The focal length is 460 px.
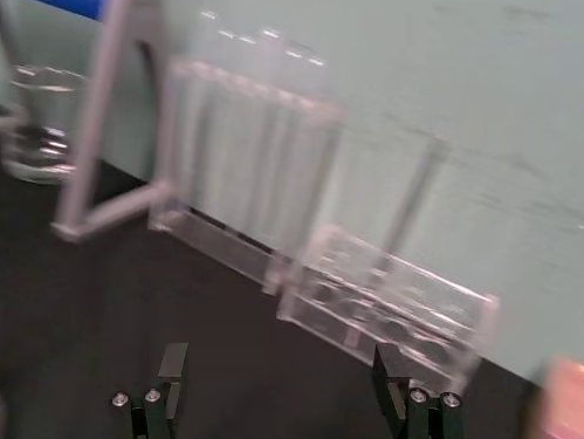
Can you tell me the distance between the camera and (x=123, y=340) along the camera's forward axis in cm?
35.2

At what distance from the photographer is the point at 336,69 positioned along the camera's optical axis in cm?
42.3

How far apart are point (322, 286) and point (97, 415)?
23.6cm

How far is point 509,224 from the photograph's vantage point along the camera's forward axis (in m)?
0.40

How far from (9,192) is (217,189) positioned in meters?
0.23

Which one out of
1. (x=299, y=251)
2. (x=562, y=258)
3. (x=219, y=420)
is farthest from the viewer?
(x=299, y=251)

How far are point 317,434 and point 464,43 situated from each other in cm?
31.3

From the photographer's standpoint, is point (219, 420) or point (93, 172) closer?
point (219, 420)

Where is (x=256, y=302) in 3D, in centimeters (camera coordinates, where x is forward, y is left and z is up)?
(43.3, 3.3, -7.8)

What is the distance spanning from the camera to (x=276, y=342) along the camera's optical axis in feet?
1.29

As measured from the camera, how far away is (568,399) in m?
0.35

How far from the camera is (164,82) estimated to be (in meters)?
0.47

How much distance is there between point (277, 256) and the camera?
50.4 centimetres

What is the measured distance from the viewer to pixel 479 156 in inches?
15.33

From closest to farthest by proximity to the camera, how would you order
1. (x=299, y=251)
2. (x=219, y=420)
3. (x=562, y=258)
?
(x=219, y=420)
(x=562, y=258)
(x=299, y=251)

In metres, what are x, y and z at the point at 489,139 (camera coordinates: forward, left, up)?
(0.381, -0.159, 0.064)

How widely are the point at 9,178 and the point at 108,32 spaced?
0.788 feet

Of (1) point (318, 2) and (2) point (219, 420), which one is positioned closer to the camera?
(2) point (219, 420)

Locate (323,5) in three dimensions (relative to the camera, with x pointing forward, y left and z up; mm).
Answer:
(408, -28, 191)

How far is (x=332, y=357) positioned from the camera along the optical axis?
0.39m

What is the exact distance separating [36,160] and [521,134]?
49.4cm

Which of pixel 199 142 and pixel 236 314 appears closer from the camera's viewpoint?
pixel 236 314

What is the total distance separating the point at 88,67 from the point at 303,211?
0.35 m
